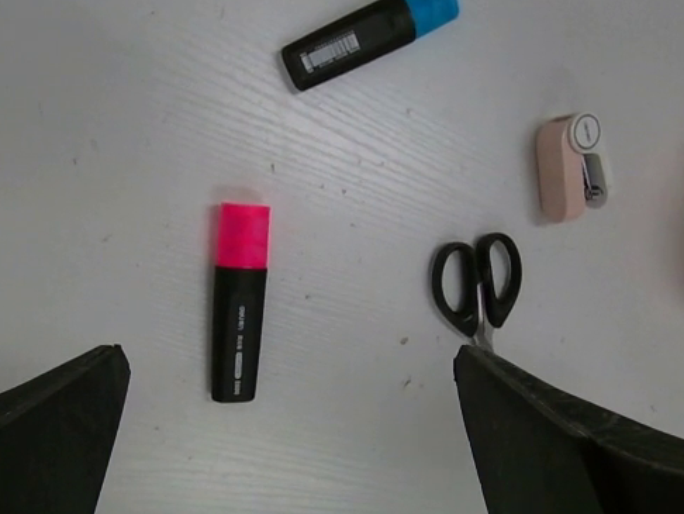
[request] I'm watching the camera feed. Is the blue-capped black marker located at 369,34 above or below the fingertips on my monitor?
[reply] above
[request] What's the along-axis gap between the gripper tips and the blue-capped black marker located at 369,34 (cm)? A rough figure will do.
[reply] 21 cm
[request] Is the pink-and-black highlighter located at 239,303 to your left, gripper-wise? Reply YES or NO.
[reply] YES
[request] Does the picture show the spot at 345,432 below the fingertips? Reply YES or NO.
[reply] YES
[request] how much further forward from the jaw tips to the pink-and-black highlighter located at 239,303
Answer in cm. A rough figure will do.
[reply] 9 cm
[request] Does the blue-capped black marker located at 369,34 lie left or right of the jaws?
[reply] right
